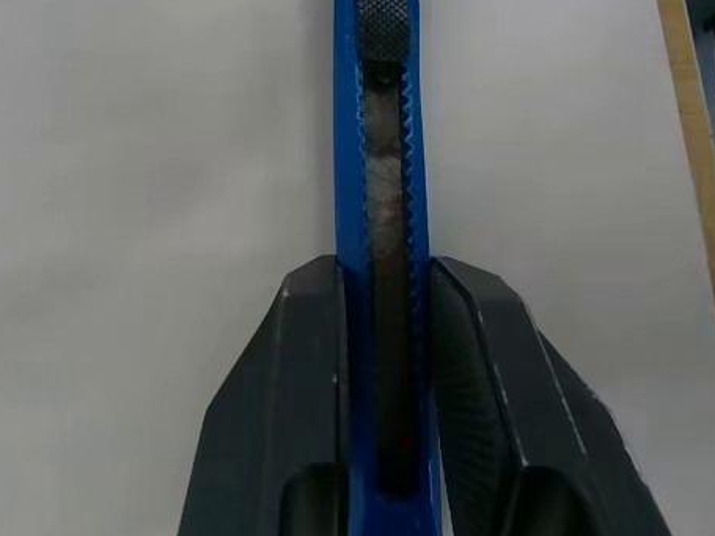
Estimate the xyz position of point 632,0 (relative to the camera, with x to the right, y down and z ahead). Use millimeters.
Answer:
(53, -51, 117)

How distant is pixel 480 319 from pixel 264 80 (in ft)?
0.198

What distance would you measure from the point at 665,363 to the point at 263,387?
0.238ft

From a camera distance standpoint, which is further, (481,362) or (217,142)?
(217,142)

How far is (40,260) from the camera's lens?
100mm

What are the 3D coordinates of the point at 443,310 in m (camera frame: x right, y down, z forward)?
(0.012, 0.006, 0.085)

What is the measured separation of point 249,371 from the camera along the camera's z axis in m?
0.070

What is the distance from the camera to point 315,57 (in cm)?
11.0

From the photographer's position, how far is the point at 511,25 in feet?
0.380

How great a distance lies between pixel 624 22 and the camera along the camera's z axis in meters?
0.117

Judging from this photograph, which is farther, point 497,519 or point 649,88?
point 649,88

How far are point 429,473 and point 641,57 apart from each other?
3.37 inches

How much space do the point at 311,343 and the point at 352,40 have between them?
2.08 inches

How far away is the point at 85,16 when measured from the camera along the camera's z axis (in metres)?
0.109

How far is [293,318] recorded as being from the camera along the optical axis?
7.4cm

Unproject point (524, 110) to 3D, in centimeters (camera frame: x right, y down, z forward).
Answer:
(3.0, -2.9, 11.3)

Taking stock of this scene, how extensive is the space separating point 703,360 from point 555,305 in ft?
0.087

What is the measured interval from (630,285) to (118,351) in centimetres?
8.6

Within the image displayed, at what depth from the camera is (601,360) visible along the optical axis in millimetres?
105

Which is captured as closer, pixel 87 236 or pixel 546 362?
pixel 546 362

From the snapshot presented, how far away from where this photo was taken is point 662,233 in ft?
0.359
